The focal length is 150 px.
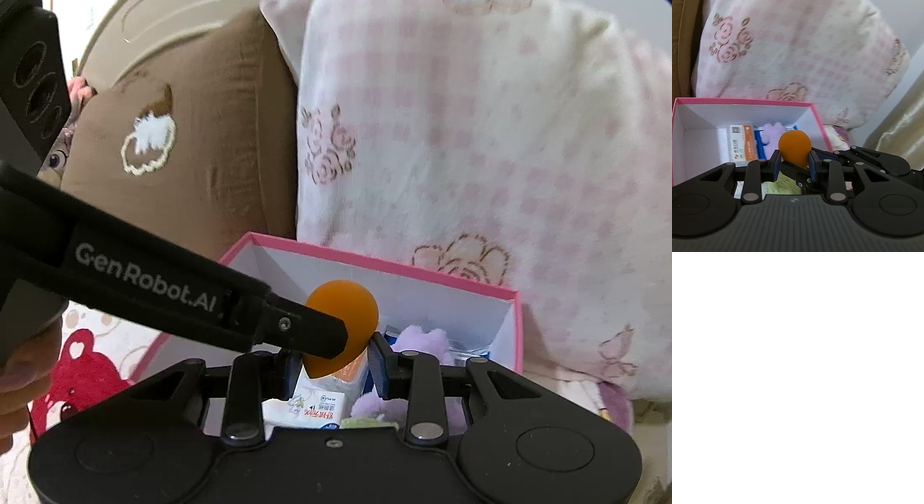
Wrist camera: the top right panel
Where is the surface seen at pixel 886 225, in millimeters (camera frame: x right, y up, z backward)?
(34, -39, -40)

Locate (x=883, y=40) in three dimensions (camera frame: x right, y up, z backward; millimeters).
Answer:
(207, 199, -265)

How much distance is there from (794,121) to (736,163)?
0.598 ft

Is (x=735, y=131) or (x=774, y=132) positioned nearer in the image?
(x=735, y=131)

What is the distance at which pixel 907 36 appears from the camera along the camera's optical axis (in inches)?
18.01

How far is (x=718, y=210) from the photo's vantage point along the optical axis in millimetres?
48

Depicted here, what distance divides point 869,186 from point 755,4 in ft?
0.748

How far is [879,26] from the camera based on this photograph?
9.34 inches

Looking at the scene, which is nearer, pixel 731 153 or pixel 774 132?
pixel 731 153

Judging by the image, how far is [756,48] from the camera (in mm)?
199

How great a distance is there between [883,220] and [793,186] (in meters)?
0.223

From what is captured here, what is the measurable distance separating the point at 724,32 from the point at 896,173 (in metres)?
0.288

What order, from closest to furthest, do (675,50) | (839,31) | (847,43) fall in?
1. (675,50)
2. (839,31)
3. (847,43)

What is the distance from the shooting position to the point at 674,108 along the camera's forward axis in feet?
0.549

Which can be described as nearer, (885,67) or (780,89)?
(780,89)

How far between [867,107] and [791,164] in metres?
0.405

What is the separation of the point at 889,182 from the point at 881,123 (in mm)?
848

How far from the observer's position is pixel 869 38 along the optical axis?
25.3cm

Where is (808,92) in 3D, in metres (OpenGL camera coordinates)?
(0.024, 0.076, -0.329)

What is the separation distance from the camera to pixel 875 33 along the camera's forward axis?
0.805ft

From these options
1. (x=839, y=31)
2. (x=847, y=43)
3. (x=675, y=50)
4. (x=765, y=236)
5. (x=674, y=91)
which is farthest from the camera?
(x=847, y=43)

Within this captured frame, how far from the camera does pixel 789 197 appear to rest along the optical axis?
62mm

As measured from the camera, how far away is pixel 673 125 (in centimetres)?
16.2
